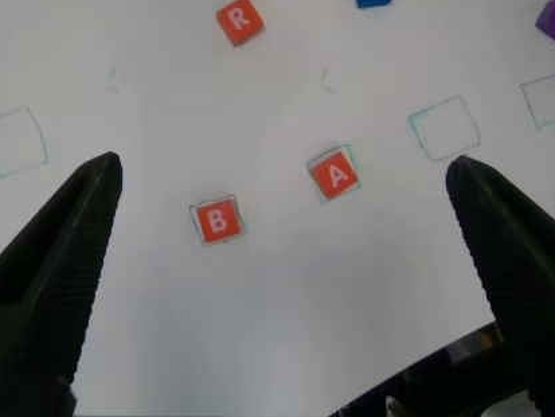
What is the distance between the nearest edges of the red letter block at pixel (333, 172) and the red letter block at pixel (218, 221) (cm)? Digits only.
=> 6.9
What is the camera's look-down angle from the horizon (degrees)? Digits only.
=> 78
